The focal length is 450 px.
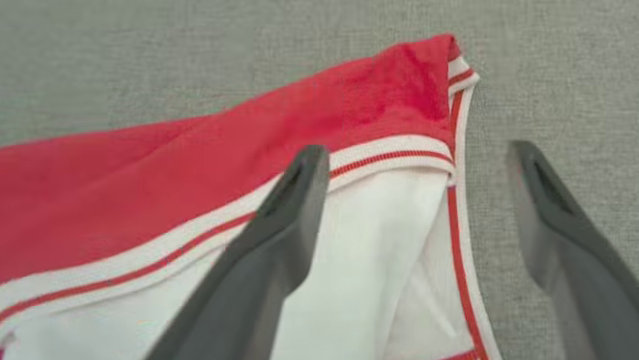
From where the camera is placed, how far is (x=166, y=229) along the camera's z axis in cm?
19.4

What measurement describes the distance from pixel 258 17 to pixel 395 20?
0.073 m

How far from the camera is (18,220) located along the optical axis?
0.695ft

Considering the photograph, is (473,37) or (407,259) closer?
(407,259)

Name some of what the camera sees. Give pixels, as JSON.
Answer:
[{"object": "white sleeve", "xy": [365, 305]}]

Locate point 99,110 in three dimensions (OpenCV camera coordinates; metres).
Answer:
(-0.106, -0.034, 0.236)

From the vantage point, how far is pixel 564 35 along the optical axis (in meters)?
0.195

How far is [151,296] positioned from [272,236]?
0.114m

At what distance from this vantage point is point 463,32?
0.208 m

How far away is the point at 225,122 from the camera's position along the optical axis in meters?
0.207

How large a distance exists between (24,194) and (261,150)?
103mm

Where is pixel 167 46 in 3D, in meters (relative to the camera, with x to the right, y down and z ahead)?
(-0.079, -0.070, 0.246)

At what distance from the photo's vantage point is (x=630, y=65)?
0.182 meters

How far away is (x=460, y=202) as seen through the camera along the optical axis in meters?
0.174

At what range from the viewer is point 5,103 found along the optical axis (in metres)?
0.253

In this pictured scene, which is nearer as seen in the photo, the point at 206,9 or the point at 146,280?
the point at 146,280

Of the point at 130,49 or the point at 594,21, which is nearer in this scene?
the point at 594,21
